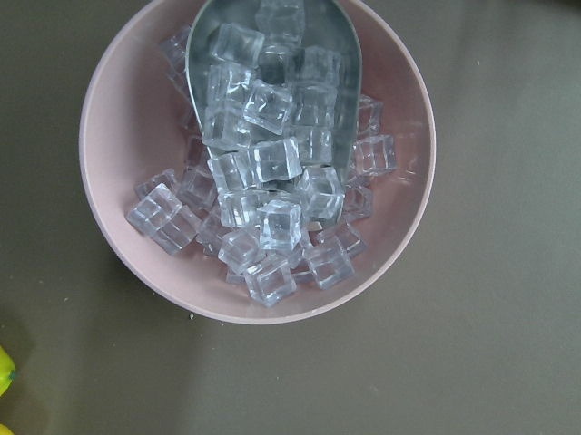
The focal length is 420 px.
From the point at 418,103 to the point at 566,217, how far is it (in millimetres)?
191

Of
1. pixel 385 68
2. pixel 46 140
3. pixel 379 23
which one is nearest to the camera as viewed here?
pixel 379 23

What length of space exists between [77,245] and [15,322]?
0.257 feet

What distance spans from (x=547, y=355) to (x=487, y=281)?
0.081 m

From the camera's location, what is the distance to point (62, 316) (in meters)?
0.331

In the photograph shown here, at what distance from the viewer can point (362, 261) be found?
10.35 inches

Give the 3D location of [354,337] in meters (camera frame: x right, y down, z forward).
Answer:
(0.051, 0.098, 0.339)

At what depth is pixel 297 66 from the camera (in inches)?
9.66

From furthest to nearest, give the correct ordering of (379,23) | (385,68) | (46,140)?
1. (46,140)
2. (385,68)
3. (379,23)

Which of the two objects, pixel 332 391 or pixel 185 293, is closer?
pixel 185 293

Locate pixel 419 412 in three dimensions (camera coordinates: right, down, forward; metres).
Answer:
(0.105, 0.161, 0.343)

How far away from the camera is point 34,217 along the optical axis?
32.8 centimetres

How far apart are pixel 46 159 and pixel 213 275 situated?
0.549 feet

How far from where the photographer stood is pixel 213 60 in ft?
0.803

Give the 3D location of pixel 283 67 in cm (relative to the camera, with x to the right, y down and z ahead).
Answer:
(-0.5, -8.7, 24.7)

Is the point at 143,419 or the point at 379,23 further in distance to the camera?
the point at 143,419

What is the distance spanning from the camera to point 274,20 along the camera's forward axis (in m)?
0.240

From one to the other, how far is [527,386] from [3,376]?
1.340 ft

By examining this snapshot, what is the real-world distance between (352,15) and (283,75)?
53 mm

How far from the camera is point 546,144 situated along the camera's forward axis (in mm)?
340

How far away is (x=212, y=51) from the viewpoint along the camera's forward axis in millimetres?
243

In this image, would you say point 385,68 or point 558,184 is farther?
point 558,184

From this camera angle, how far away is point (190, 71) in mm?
239
